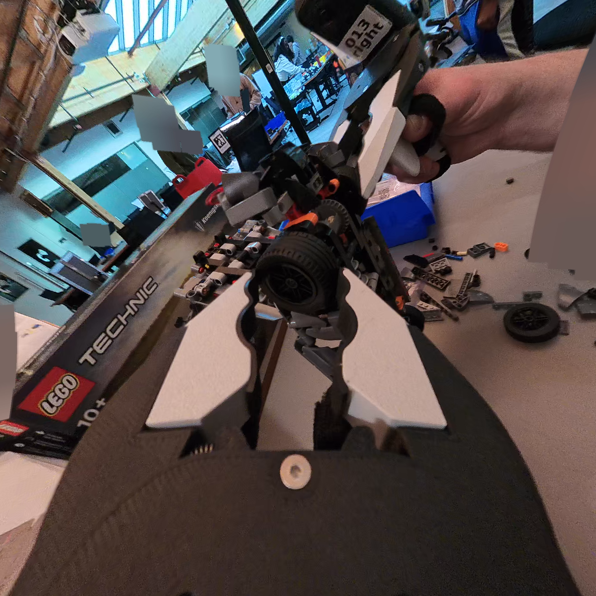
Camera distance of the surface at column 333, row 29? 215 millimeters from the camera.
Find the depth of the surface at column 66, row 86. I'd estimate 3950 millimeters.
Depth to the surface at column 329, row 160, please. It's 180 millimeters away.
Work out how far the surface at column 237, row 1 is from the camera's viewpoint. Looks like 1021 millimeters.
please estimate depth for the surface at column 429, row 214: 395 millimeters, roughly.
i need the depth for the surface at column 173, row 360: Roughly 78 millimeters from the viewpoint.
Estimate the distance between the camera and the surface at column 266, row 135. I'd estimate 2209 millimeters.
